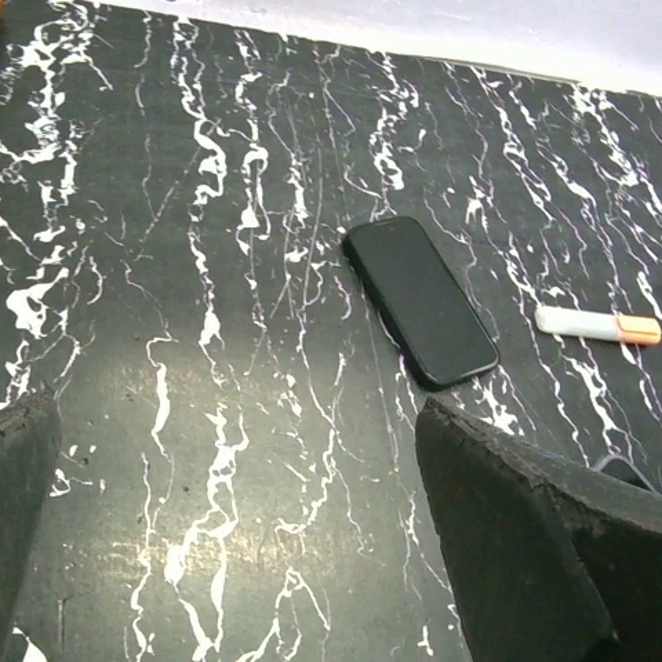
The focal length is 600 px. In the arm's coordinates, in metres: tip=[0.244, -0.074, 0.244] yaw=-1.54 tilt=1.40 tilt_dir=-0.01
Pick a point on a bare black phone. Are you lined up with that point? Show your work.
Bare black phone: pixel (417, 295)
Going straight down, the gripper lands at: (142, 561)
Offset right in the picture ≈ 0.198 m
Offset up in the picture ≈ 0.206 m
Picture right, in the arm's axes = (cos(yaw), sin(yaw)) = (cos(-1.54), sin(-1.54)) = (0.031, -1.000)
Picture up, in the arm's axes = (-sin(yaw), cos(yaw)) = (1.000, 0.031)
Move = offset right × picture right + offset up × picture up = 0.198 × (0.031, -1.000) + 0.206 × (1.000, 0.031) = (0.212, -0.192) m
Target = tip + move = (0.244, -0.074) + (0.212, -0.192) = (0.456, -0.266) m
Length of the move = √(0.212² + (-0.192)²) = 0.286 m
Lined up (within 0.02 m)? 0.286 ≥ 0.02, so no
